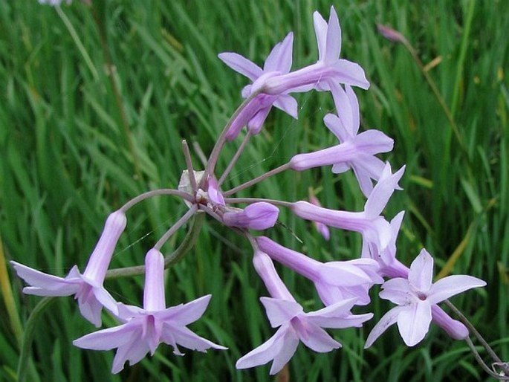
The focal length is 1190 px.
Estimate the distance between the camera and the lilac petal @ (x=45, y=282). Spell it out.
eight inches
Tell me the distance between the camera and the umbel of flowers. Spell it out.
nine inches
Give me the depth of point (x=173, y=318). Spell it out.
eight inches
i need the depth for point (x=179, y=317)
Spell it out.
eight inches
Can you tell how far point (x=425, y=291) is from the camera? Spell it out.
nine inches
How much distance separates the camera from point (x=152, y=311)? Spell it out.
eight inches
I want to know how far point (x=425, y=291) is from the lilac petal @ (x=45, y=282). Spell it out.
three inches
